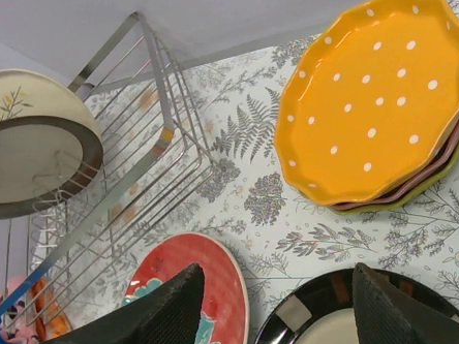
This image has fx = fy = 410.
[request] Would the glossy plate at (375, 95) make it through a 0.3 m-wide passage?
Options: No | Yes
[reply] Yes
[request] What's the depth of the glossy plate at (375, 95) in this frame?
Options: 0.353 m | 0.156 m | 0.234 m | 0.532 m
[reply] 0.353 m
